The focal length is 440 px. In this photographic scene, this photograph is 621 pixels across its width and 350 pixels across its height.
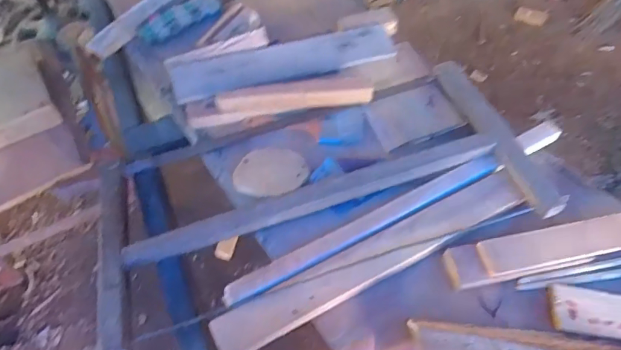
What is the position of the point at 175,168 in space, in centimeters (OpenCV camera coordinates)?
(-39.9, -2.0, 129.8)

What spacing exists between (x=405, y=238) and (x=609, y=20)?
1.802m

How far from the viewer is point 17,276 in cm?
132.2

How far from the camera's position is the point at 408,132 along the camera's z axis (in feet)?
2.239

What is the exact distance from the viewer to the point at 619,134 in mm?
1617

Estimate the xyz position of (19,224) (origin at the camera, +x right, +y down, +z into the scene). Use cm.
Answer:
(-94.7, 16.0, 143.2)

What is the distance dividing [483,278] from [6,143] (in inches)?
41.00

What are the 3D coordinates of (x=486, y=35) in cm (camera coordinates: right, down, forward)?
(71.5, -56.5, 179.1)

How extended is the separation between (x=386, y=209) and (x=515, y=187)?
18.1 cm

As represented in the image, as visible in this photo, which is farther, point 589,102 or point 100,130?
point 589,102

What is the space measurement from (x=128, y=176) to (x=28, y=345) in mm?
874

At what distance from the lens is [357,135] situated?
0.679 metres

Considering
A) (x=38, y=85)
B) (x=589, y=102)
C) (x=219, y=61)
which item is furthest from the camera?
(x=589, y=102)

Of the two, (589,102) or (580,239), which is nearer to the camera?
(580,239)

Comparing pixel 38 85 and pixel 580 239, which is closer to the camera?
pixel 580 239

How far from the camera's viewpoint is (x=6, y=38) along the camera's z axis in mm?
2234

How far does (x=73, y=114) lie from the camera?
112.1 centimetres

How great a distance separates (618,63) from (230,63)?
1.820 metres

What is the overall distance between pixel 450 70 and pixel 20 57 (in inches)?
45.54

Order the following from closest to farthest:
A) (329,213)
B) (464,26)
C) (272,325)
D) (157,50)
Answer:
(272,325) → (329,213) → (157,50) → (464,26)

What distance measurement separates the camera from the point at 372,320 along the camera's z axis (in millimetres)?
535

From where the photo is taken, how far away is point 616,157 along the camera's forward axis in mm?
1502

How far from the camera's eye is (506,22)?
195.0cm
